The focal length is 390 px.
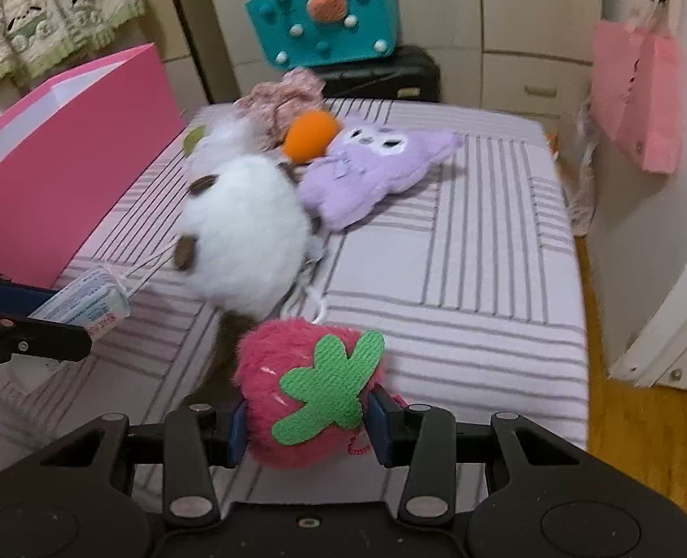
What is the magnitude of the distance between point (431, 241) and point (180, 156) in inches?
10.36

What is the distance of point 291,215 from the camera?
0.643ft

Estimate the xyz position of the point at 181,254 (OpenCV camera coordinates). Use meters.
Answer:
(-0.079, -0.013, 0.186)

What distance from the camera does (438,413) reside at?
93 mm

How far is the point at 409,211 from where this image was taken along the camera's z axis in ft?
0.87

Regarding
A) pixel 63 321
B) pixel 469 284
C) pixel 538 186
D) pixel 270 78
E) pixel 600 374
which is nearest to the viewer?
pixel 63 321

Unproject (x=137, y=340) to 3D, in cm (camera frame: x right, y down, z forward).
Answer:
(-12.3, 3.6, 21.5)

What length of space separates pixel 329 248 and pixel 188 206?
0.304 feet

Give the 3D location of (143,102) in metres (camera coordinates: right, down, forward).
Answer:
(-0.191, -0.178, 0.330)

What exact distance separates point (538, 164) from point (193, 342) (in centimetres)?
29.0

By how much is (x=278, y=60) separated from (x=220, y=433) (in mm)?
912

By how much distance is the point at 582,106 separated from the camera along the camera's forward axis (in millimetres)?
881

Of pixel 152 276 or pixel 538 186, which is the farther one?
pixel 538 186

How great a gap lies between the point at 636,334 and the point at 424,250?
2.528 feet

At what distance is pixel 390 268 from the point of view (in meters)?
0.23

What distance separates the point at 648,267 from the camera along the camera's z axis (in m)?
0.67

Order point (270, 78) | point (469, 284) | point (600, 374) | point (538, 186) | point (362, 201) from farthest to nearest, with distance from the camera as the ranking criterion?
point (270, 78), point (600, 374), point (538, 186), point (362, 201), point (469, 284)

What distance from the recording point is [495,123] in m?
0.34

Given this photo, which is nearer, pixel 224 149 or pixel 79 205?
pixel 224 149

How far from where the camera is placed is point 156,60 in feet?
1.09

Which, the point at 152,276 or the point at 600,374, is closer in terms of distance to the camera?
the point at 152,276

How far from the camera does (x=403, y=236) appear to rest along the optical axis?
248 millimetres

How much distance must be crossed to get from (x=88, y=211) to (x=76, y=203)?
0.049 feet
